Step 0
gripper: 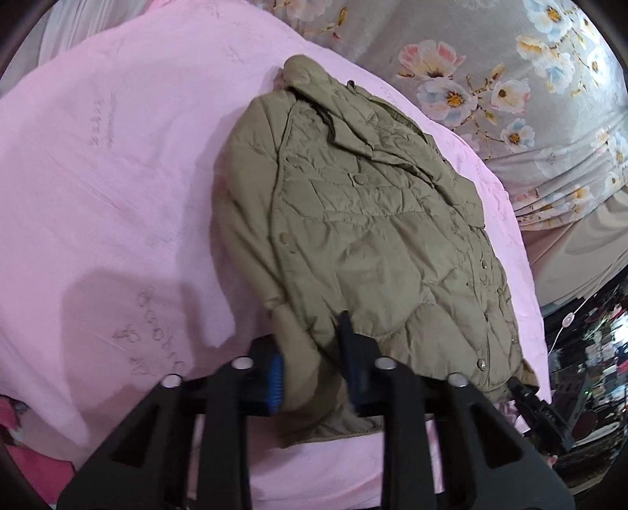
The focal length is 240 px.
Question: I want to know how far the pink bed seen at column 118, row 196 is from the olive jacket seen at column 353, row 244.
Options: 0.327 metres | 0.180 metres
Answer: 0.180 metres

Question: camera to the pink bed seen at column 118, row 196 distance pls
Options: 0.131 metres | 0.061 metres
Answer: 0.131 metres

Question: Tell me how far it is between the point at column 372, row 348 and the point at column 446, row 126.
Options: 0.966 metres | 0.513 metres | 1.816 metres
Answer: 0.966 metres

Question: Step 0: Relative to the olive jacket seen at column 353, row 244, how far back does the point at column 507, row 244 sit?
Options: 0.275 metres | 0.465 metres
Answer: 0.465 metres

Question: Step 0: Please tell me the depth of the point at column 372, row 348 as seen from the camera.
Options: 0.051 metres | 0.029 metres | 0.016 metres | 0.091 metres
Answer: 0.091 metres

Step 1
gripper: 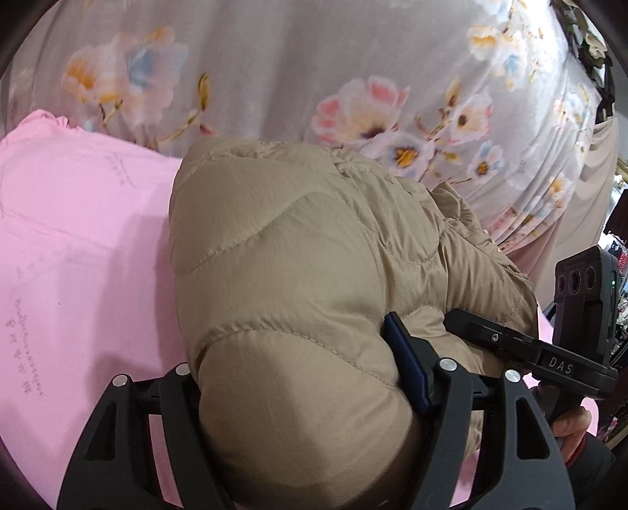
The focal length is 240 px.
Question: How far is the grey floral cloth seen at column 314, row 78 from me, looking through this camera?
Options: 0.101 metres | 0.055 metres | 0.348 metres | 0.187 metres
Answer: 0.348 metres

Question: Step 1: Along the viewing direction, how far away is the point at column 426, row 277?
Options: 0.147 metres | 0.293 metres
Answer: 0.147 metres

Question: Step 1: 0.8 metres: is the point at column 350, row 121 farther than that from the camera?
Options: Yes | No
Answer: No

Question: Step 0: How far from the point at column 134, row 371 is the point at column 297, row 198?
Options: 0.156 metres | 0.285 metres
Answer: 0.156 metres

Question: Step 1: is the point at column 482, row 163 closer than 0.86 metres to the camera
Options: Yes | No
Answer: Yes

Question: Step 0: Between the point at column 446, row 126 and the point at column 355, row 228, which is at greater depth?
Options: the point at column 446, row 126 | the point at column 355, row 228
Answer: the point at column 446, row 126

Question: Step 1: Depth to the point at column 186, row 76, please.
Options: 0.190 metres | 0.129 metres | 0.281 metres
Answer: 0.281 metres

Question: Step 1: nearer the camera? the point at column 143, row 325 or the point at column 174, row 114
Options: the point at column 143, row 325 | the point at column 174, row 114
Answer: the point at column 143, row 325

